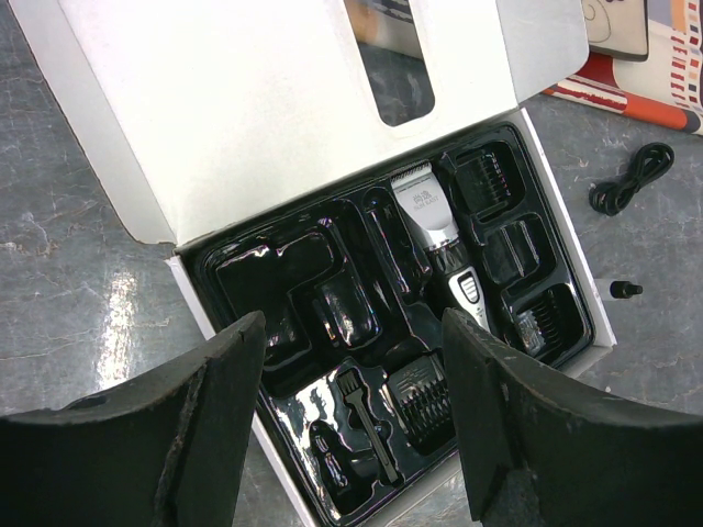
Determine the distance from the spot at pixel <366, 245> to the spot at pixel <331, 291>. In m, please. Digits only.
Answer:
0.044
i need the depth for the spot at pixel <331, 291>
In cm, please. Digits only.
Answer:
30.5
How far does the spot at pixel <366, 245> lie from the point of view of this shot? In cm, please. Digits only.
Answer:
28.8
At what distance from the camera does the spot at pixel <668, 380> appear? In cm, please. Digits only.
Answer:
45.7
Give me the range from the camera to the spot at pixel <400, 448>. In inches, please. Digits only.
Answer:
11.0
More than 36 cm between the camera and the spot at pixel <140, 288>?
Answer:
no
